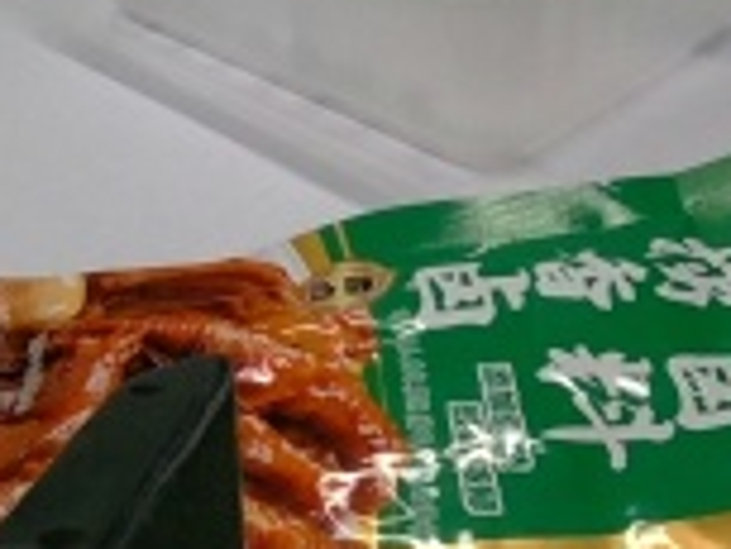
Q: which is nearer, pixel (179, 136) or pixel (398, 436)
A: Pixel (398, 436).
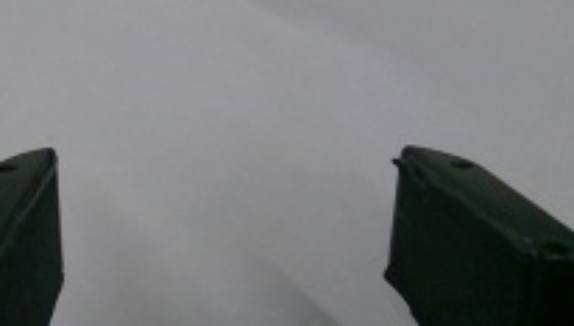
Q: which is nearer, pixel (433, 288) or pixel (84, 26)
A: Pixel (433, 288).
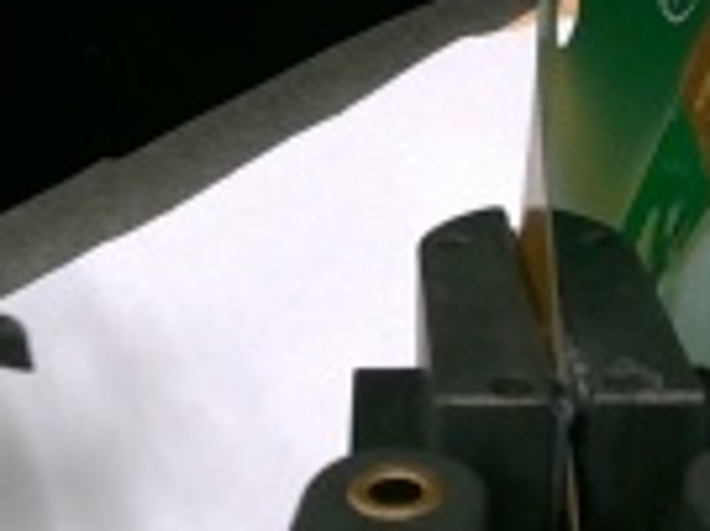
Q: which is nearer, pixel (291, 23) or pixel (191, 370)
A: Pixel (191, 370).
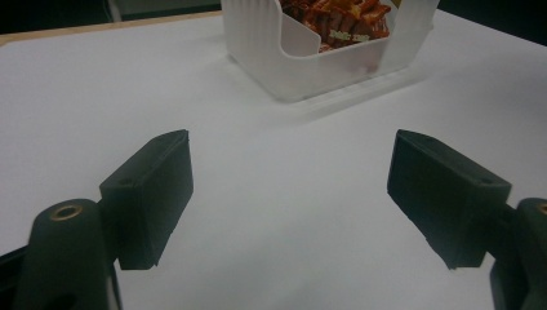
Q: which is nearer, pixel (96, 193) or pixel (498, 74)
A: Pixel (96, 193).
